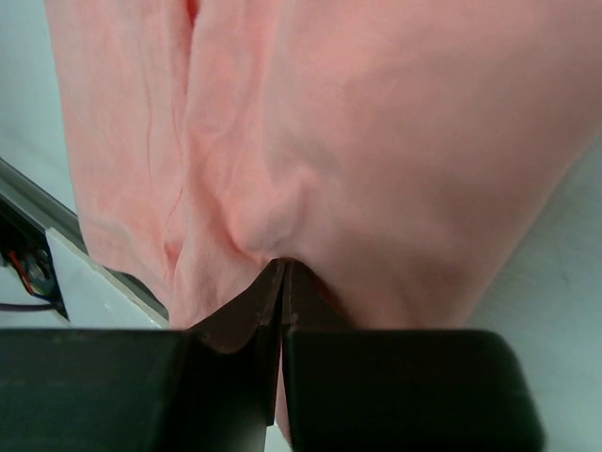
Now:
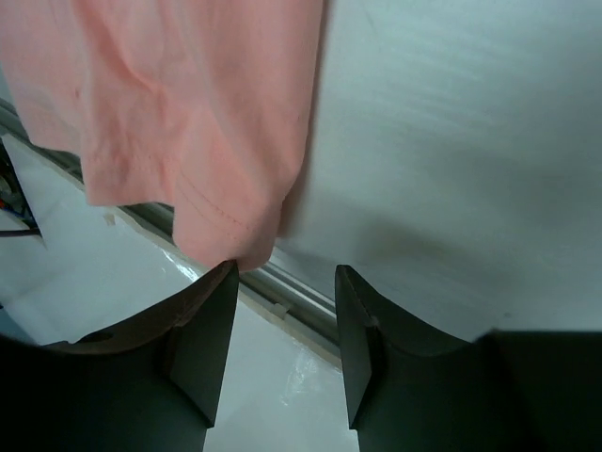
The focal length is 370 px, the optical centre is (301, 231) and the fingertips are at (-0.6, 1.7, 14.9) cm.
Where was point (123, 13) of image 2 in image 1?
[241, 191]
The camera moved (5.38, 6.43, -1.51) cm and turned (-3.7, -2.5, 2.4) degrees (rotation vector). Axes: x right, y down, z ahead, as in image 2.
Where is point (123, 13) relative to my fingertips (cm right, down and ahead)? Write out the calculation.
Match in image 1: (241, 191)
Lens distortion: small
With the camera's turn undone = (241, 191) rotated by (3.7, 2.5, -2.4) degrees = (255, 169)
Shift in y = 169 - 13 = 156 px
Pixels from centre = 169 - 231 = -62 px
Depth = (focal length * move down - pixels from centre * move ahead) / shift = (370 * 6.43 - (-62) * (-1.51)) / 156 = (2379.1 - 93.62) / 156 = 2285.48 / 156 = 14.7 cm
Right of the camera ~ -7.2 cm
Down from the camera ~ -8.8 cm
From the fingertips = (right, down, depth) - fingertips = (-7.2, -8.8, 14.7) - (-0.6, 1.7, 14.9) = (-6.6, -10.5, -0.2) cm
Between the fingers? no
